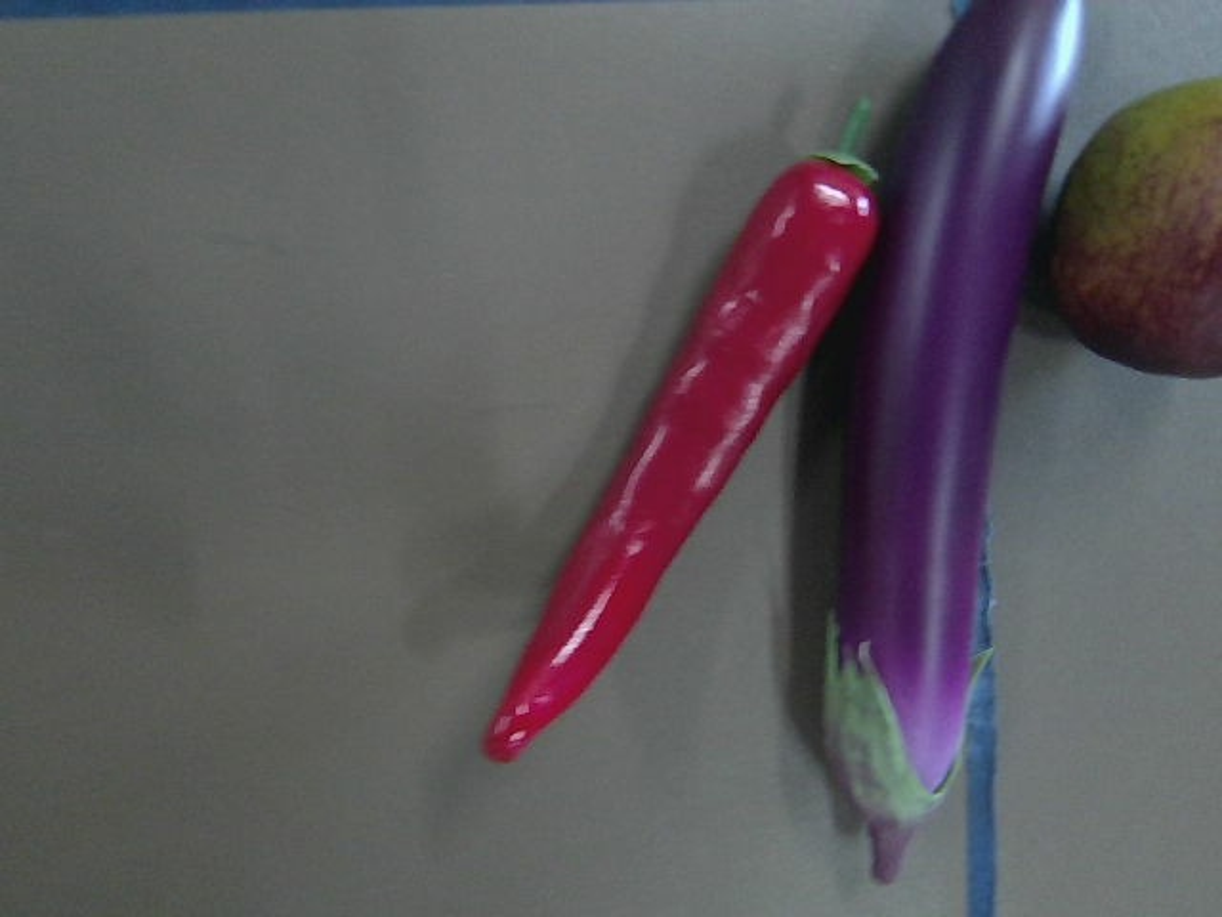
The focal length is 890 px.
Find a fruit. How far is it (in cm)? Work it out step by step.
Location: (1138, 211)
Endpoints: (1136, 102), (1136, 367)
Size in pixels = 367 - 102 = 265 px
Physical size ~ 6.8 cm
Depth = focal length * physical size / size in pixels = 890 * 6.8 / 265 = 22.8 cm
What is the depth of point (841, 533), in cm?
24.9
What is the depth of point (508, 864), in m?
0.259
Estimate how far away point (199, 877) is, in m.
0.246
